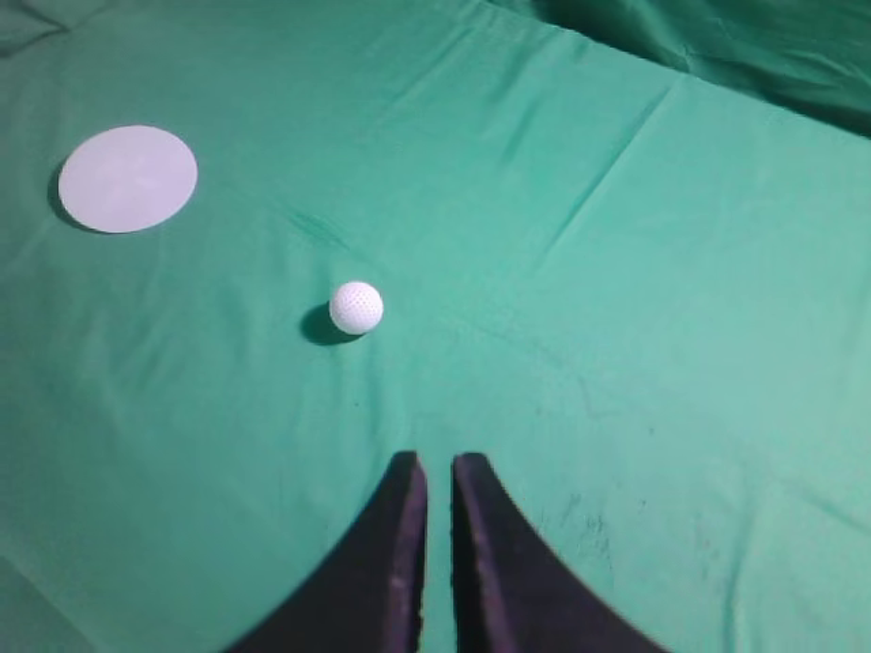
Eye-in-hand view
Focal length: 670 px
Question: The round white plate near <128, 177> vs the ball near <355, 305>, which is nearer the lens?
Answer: ball

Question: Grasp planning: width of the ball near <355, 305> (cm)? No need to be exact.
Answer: 4

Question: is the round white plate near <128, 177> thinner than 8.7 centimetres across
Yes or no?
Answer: No

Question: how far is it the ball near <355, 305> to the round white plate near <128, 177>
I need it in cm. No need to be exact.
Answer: 28

